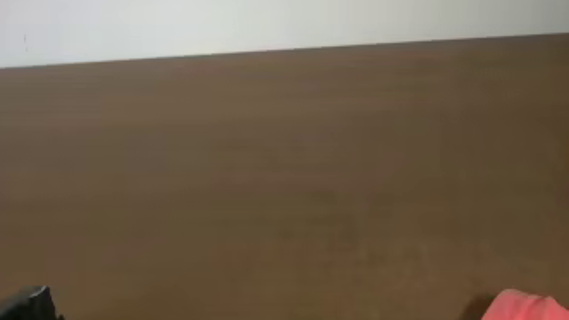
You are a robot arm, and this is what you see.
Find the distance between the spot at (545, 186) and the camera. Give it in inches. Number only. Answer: 14.9
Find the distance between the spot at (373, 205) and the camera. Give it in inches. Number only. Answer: 15.2
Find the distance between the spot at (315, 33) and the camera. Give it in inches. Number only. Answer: 24.0
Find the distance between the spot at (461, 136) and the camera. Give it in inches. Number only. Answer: 17.4
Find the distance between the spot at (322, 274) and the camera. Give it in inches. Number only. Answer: 13.3
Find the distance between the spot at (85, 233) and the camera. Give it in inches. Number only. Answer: 15.6
